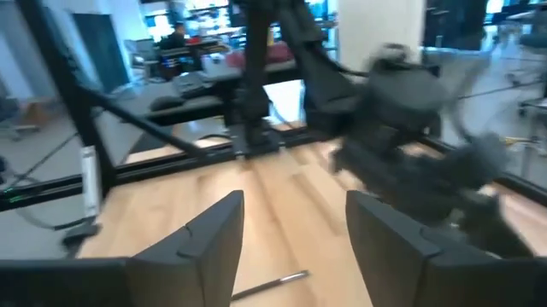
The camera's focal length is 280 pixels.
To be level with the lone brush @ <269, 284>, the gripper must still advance 18.3 centimetres.
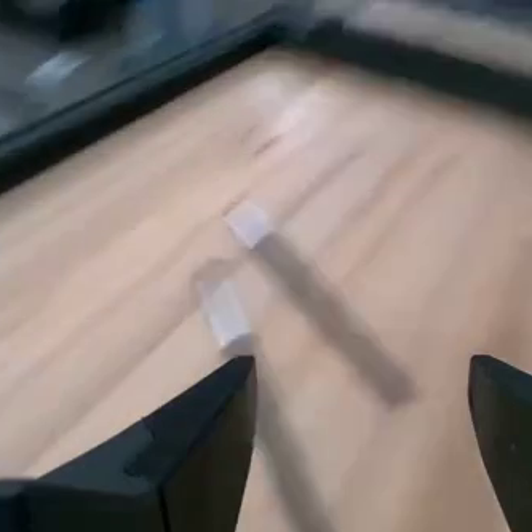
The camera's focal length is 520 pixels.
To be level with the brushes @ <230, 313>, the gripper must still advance 10.5 centimetres.
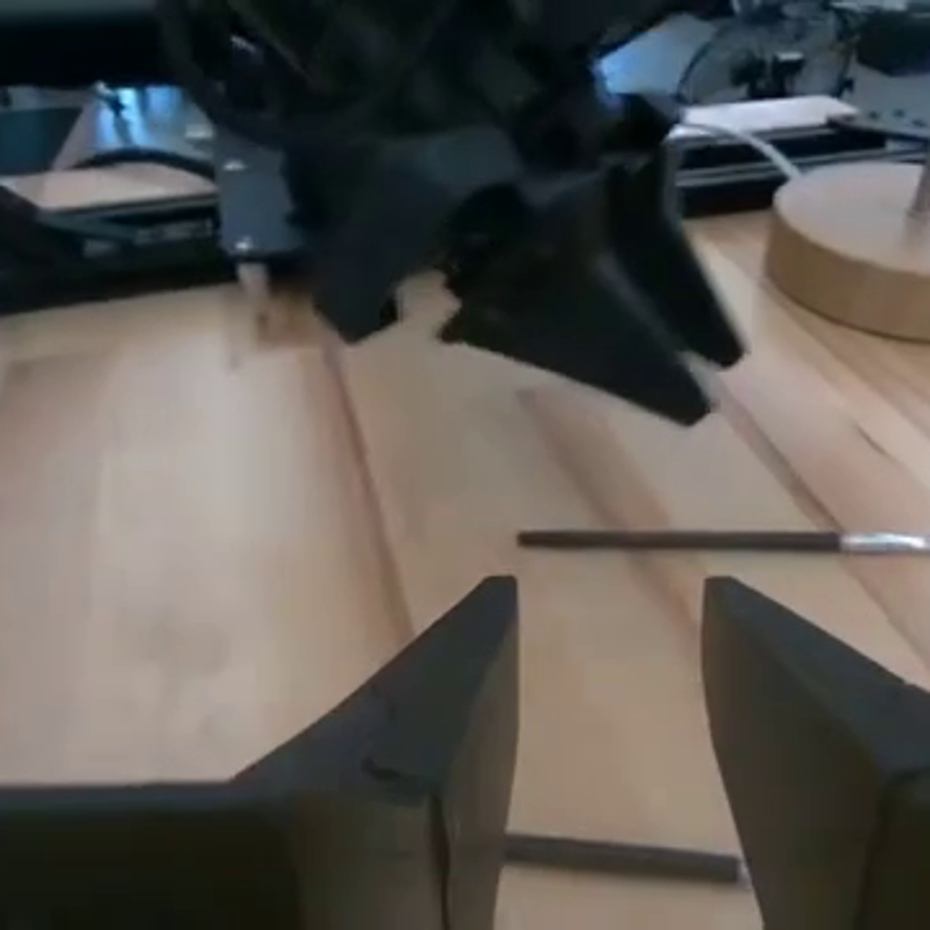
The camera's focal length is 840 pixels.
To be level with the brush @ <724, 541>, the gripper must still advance 15.4 centimetres.
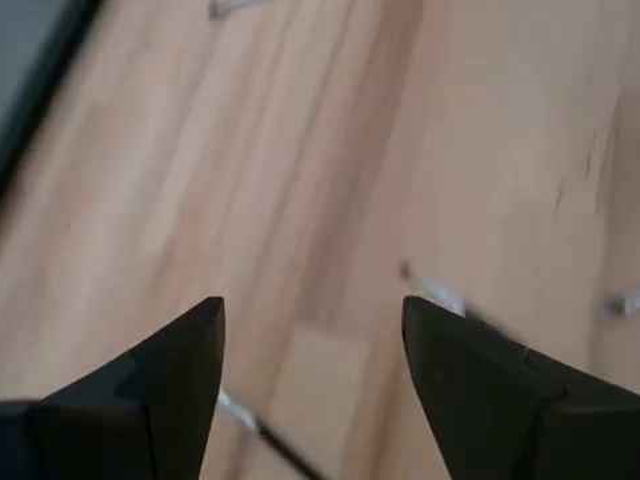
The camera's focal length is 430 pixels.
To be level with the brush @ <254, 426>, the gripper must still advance 8.2 centimetres.
